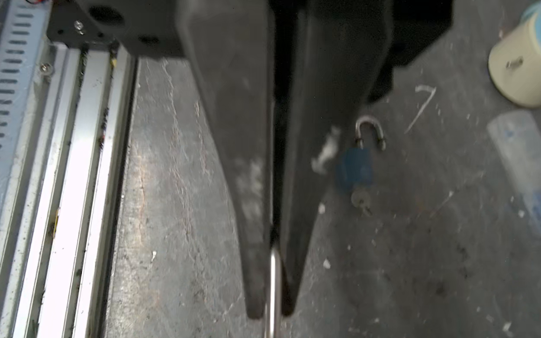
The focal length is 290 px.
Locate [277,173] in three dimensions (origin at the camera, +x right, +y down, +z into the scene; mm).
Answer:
(2, 2, 84)

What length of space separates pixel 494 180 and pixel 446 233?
8.5 cm

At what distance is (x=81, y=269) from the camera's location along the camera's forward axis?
0.251 m

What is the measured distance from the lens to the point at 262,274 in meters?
0.083

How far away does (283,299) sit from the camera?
0.085 m

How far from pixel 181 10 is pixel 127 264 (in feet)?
0.790

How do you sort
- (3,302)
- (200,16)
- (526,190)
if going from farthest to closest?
1. (526,190)
2. (3,302)
3. (200,16)

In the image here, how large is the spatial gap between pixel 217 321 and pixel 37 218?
0.608 ft

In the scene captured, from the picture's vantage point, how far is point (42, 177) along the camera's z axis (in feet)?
0.874

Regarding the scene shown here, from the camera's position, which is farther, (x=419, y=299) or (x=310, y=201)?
(x=419, y=299)

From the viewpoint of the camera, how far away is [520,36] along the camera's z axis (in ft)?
1.107

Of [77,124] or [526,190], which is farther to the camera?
[526,190]

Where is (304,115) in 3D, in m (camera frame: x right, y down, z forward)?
(0.008, -0.012, 0.074)

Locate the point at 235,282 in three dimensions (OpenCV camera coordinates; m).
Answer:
(-0.033, 0.098, 0.258)

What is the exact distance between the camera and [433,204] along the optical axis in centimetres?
30.9

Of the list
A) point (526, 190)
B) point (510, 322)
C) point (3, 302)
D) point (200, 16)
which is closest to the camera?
point (200, 16)

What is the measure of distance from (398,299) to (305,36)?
0.890ft

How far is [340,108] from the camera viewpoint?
0.075 metres

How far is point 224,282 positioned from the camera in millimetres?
257

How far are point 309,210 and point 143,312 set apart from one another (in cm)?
22.8

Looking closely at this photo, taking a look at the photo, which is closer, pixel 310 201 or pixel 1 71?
pixel 310 201

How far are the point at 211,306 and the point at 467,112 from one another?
0.343 meters

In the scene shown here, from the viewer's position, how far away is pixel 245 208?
3.10 inches
